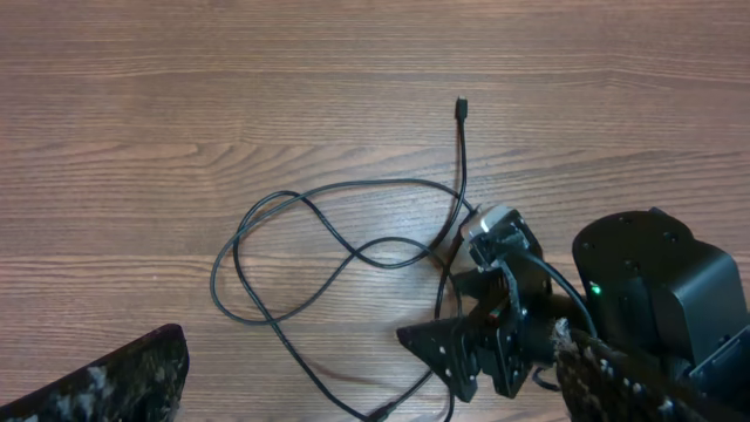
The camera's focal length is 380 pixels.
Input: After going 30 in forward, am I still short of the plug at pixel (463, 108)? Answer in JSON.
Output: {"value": false}
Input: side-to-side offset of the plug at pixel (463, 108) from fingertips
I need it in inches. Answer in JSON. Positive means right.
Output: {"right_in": 4.0}
